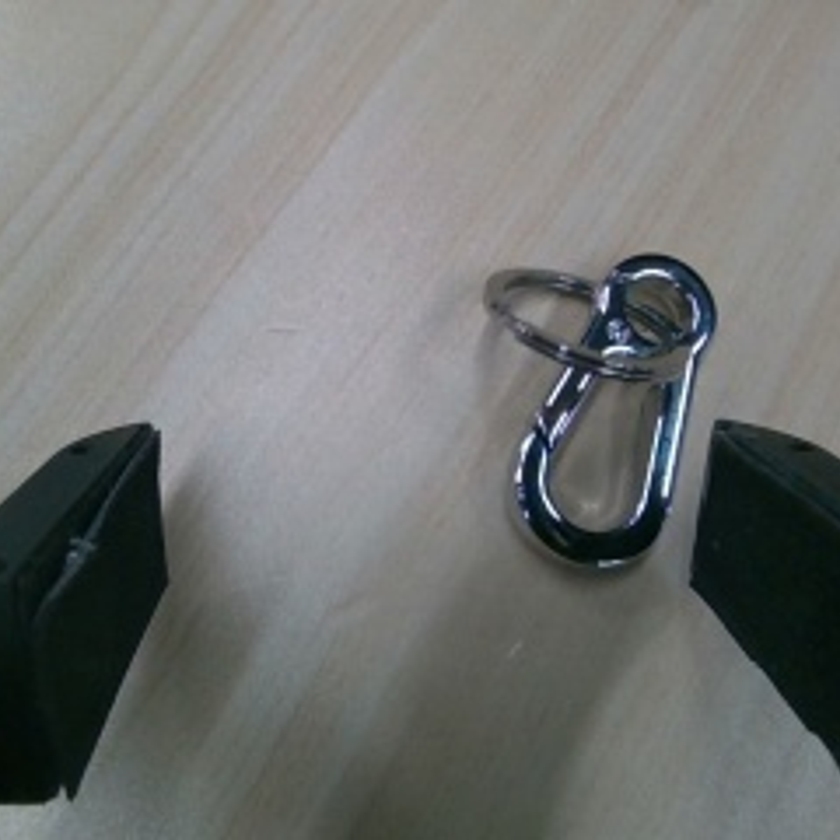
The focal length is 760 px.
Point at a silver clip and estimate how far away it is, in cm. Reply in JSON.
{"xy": [652, 320], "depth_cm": 11.9}
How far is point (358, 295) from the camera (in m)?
0.122
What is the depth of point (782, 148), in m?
0.131
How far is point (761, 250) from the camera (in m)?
0.126
